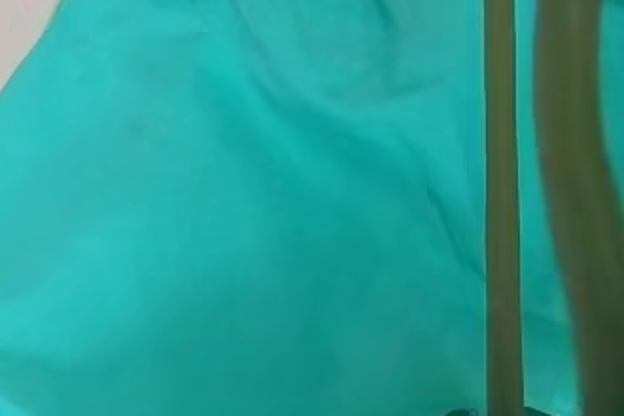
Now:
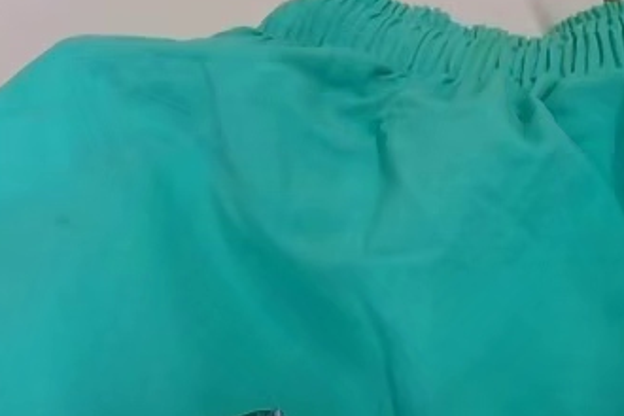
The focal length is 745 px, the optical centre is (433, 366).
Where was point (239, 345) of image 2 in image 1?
[298, 192]
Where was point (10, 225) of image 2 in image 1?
[100, 141]
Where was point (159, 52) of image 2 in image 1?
out of view
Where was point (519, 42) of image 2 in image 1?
out of view
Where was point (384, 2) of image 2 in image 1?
out of view
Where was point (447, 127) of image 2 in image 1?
out of view
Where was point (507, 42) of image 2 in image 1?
out of view
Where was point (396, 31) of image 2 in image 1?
out of view
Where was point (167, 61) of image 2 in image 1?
out of view
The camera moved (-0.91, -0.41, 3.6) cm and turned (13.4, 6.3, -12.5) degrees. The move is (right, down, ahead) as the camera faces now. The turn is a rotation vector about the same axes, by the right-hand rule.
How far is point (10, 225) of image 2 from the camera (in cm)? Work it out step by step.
In image 1: (100, 141)
Lens distortion: too large to triangulate
Estimated depth ≈ 13.8 cm
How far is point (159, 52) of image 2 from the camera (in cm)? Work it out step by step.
In image 1: out of view, so can't triangulate
Estimated depth ≈ 15.9 cm
